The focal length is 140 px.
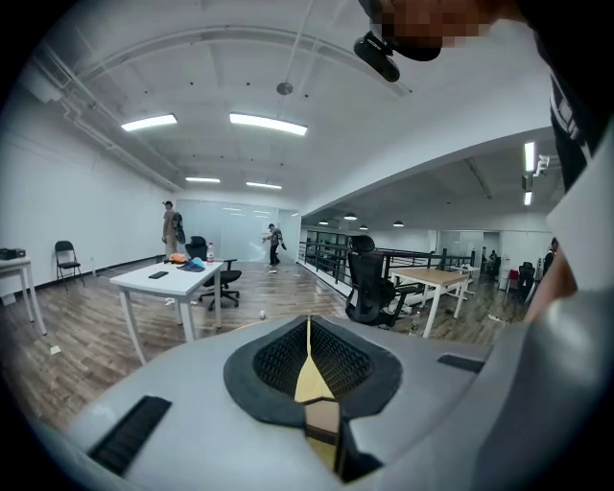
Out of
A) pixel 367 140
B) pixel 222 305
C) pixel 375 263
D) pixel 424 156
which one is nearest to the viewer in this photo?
pixel 375 263

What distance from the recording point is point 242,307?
2.022 m

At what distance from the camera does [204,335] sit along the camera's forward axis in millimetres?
1236

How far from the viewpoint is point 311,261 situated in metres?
6.079

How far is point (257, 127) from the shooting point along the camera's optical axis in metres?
2.827

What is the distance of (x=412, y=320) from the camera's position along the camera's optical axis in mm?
1859

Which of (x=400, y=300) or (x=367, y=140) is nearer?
(x=400, y=300)

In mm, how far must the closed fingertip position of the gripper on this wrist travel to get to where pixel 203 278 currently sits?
1163

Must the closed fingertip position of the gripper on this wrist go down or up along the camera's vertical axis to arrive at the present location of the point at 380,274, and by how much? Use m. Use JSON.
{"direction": "down", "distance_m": 0.186}

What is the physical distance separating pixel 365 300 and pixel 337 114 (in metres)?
3.375

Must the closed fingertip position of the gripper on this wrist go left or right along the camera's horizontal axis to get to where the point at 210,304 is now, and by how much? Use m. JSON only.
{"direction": "left", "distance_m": 1.423}

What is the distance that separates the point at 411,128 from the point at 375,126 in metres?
0.876

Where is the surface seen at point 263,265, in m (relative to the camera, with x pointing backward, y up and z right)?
(-5.311, -0.734, -1.664)

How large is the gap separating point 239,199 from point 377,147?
527.8 centimetres

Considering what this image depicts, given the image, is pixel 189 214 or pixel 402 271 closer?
pixel 402 271

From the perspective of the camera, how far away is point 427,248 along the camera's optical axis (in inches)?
233.27

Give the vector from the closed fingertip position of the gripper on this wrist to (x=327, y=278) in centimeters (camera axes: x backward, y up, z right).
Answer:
(-375.5, -84.2, 53.9)

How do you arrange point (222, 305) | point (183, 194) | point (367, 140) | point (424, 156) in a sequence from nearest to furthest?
point (424, 156)
point (222, 305)
point (367, 140)
point (183, 194)

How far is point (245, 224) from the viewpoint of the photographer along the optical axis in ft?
18.396

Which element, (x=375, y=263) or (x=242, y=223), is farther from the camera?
(x=242, y=223)

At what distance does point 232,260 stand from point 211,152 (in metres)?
4.069

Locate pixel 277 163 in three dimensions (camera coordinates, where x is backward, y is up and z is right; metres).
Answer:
(-4.686, 2.922, -1.053)

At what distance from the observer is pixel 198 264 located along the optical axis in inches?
46.39

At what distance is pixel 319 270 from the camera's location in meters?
4.684

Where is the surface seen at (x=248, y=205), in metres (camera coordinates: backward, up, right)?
(-5.646, 1.661, -2.418)

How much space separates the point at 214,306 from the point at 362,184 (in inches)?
129.00

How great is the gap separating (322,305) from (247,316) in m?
1.244
